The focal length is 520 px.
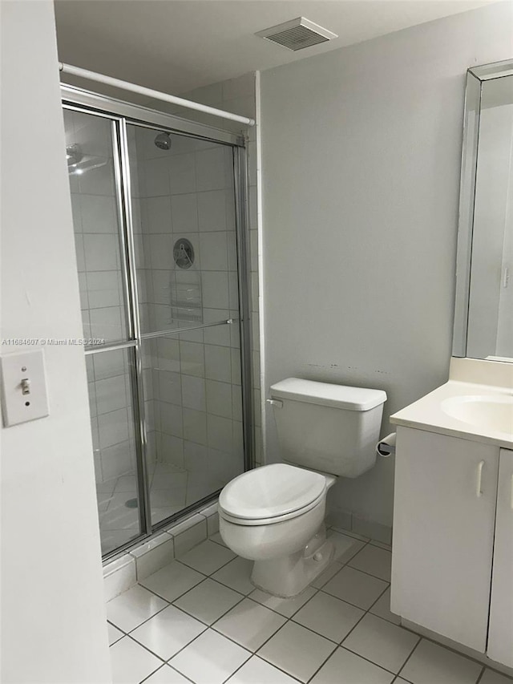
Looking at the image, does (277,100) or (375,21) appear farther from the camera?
(277,100)

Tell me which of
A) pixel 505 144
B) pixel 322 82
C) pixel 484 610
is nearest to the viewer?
pixel 484 610

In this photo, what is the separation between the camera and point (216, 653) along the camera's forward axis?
5.76 feet

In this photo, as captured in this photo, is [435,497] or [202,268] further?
[202,268]

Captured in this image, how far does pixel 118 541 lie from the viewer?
2.21 meters

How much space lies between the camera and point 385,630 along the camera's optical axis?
6.02 feet

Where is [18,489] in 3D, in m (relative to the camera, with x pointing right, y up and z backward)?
(-0.39, -0.24, -0.85)

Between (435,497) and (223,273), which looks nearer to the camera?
(435,497)

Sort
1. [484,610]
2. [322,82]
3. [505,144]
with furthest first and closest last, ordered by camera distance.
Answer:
[322,82] → [505,144] → [484,610]

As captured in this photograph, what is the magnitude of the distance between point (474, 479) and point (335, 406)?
691 millimetres

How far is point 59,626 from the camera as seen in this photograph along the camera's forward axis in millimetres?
917

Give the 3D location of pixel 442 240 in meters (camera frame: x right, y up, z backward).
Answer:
(0.71, 0.39, -1.99)

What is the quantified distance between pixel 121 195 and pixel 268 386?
114 cm

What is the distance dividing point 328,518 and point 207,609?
78cm

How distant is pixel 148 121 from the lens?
2.07 m

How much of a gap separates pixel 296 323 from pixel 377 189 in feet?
2.28

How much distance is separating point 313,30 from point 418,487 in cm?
164

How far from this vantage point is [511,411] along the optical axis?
177cm

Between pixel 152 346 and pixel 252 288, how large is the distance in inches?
22.1

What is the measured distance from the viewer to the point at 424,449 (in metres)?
1.60

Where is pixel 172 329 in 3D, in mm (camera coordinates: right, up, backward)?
(-388, 56, -2426)

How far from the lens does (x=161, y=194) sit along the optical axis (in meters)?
2.35

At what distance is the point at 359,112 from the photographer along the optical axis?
2.12 meters
